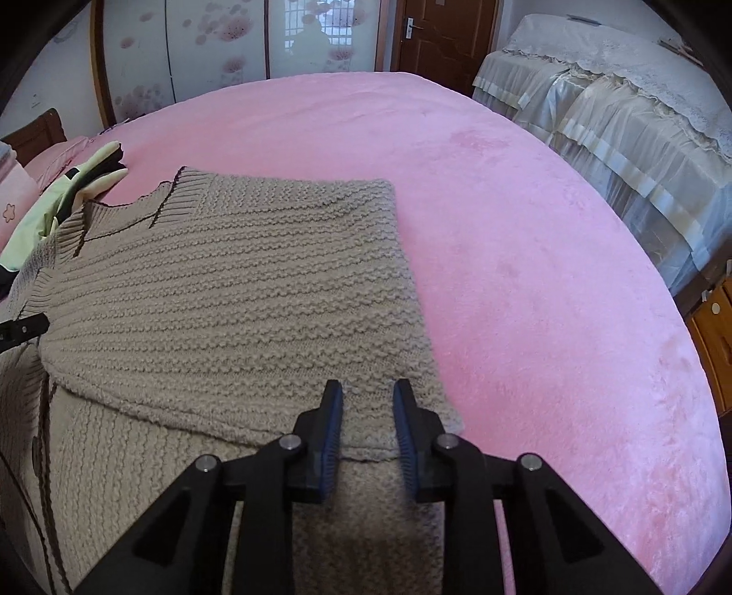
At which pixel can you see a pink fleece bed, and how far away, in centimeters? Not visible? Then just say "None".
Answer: 525,274, 17.4 centimeters
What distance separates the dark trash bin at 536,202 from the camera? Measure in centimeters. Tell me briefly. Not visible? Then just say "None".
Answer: None
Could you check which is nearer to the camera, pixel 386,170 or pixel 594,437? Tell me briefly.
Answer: Pixel 594,437 is nearer.
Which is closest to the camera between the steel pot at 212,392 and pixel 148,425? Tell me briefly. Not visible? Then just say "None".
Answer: None
